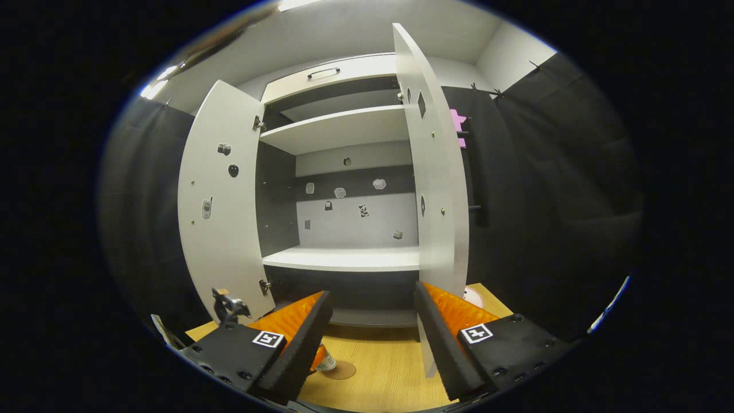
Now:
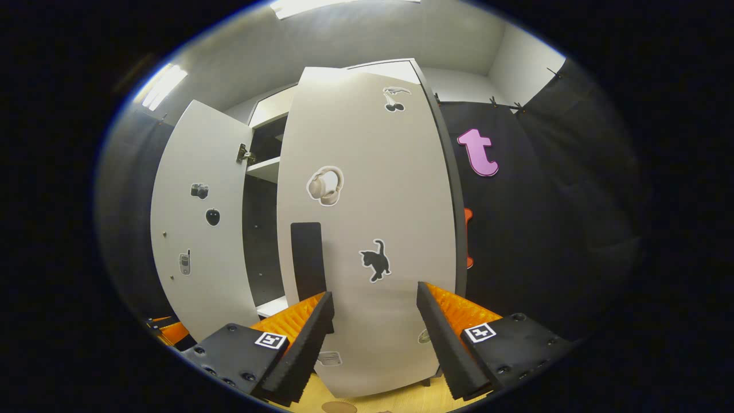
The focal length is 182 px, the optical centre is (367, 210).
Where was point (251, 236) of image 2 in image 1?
[261, 192]
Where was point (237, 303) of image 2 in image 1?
[245, 254]
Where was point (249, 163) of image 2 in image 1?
[261, 130]
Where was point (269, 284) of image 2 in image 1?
[275, 236]
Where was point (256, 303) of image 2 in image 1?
[262, 254]
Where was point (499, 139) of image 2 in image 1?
[476, 119]
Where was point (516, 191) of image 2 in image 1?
[490, 163]
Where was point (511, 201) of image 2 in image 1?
[485, 171]
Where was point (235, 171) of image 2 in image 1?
[251, 136]
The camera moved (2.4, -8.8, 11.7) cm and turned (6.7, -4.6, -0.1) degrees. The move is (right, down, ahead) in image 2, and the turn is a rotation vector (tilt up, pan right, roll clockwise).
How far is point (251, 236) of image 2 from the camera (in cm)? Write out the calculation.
Match in image 1: (261, 192)
Lens distortion: too large to triangulate
Depth ≈ 43.3 cm
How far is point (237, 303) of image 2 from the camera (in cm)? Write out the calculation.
Match in image 1: (245, 254)
Lens distortion: too large to triangulate
Depth ≈ 32.2 cm
